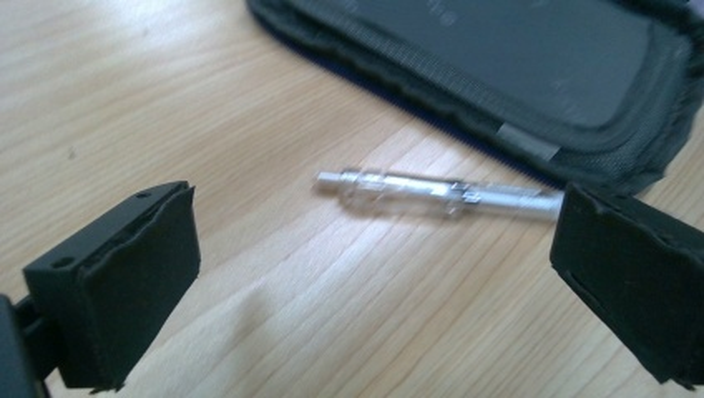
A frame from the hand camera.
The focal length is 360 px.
(1) How far is the surface at (366, 208) from the surface at (366, 156)?
Solution: 2.6 centimetres
(2) How far is the surface at (442, 184) from the surface at (397, 186)?
Solution: 1.8 centimetres
(3) How far is the surface at (97, 45) from the surface at (367, 292)?
Solution: 18.5 centimetres
(4) how far away is the surface at (442, 184) from the camera in this shot
Solution: 14.5 centimetres.
(5) Estimate depth: the surface at (366, 208).
Solution: Estimated at 14.9 centimetres.
(6) What's the range from the camera to the surface at (366, 156)?
Solution: The surface at (366, 156) sits about 16.1 centimetres away.
